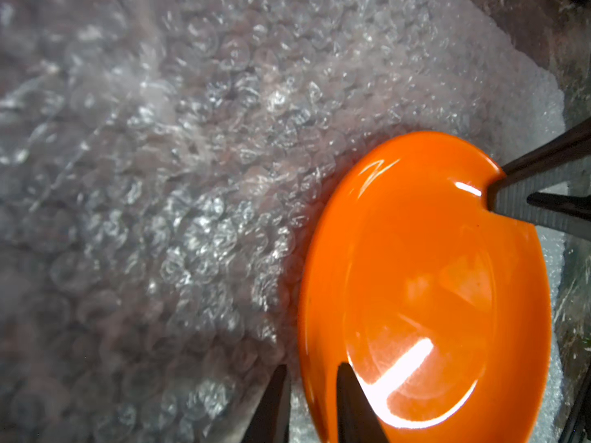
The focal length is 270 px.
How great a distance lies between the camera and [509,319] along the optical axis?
15.6 cm

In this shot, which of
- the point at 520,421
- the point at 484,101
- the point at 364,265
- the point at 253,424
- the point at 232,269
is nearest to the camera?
the point at 253,424

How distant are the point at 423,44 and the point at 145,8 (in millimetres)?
132

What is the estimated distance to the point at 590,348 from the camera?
0.992 feet

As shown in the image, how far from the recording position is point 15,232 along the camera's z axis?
71 millimetres

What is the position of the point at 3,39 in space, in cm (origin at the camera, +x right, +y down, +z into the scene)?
(-6.9, -4.1, 7.0)

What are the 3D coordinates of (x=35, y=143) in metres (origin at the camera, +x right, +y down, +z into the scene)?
(-0.065, -0.018, 0.073)

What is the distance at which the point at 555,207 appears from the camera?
0.12 m

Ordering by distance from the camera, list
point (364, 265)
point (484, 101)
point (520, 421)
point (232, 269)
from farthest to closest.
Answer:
1. point (484, 101)
2. point (520, 421)
3. point (364, 265)
4. point (232, 269)

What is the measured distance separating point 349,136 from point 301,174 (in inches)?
1.19

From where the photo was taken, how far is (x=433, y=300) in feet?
0.44

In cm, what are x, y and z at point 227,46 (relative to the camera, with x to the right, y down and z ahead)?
(-2.3, -5.6, 9.5)

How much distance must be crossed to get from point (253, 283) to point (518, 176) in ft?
0.42

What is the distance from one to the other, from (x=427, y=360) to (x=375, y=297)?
47 millimetres

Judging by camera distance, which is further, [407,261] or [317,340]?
[407,261]

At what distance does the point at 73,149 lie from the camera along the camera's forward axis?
0.250 ft

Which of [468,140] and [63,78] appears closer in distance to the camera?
[63,78]

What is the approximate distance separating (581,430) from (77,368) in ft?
1.53

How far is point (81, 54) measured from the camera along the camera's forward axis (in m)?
0.08

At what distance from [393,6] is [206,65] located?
102 mm

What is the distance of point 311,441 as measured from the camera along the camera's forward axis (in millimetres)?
115

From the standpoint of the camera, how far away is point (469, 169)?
0.13m

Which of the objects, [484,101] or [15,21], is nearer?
[15,21]
